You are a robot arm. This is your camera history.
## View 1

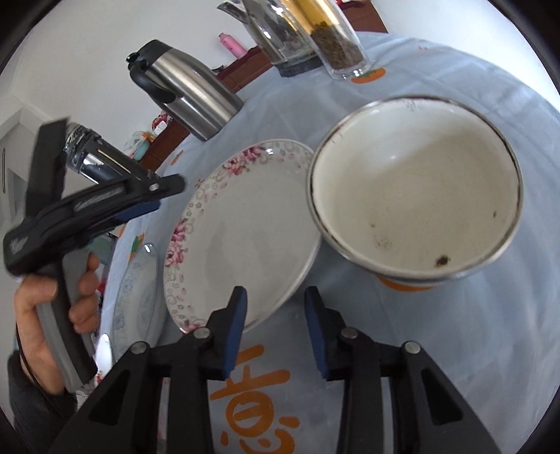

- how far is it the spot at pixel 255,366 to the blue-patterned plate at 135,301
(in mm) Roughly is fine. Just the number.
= 241
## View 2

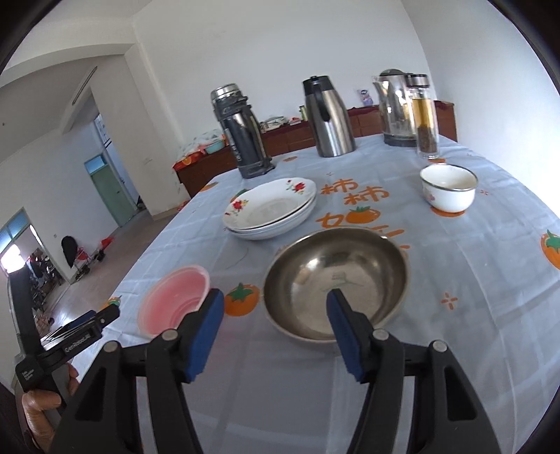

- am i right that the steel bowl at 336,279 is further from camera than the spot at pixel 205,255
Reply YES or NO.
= NO
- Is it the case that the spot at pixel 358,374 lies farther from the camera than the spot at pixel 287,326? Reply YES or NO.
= NO
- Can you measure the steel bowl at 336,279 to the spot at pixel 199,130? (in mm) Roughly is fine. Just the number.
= 3177
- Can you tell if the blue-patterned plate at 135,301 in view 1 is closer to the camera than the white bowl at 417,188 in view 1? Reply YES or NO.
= NO
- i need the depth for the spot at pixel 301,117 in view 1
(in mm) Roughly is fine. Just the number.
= 224
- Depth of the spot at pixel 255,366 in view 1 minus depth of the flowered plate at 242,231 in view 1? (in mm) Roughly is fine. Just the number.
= -60
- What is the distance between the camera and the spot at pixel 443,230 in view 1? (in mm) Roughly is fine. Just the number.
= 93
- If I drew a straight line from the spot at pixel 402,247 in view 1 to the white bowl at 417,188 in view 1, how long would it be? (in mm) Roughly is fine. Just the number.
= 42
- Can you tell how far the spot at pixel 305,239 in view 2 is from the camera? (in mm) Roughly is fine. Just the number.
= 221
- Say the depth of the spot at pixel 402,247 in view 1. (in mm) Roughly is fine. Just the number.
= 106
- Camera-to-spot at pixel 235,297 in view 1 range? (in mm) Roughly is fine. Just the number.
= 105
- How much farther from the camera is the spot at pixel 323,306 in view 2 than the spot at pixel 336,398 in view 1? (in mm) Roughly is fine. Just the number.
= 90
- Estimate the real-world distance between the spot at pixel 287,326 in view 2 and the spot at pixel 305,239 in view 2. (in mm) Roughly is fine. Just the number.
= 96
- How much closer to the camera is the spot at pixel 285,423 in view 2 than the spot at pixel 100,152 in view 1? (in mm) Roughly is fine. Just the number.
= 214
